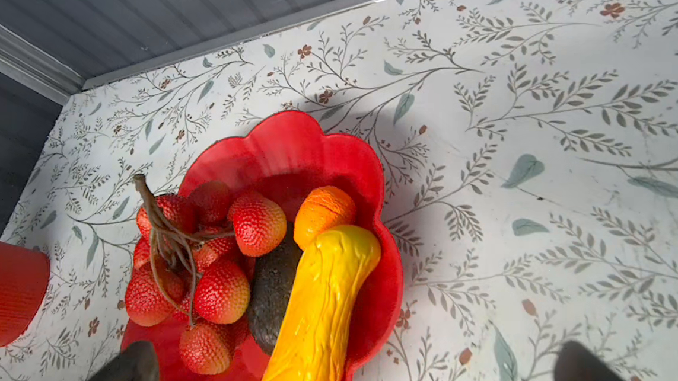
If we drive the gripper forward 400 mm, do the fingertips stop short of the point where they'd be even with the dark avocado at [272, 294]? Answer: no
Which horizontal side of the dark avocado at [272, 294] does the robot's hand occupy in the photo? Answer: right
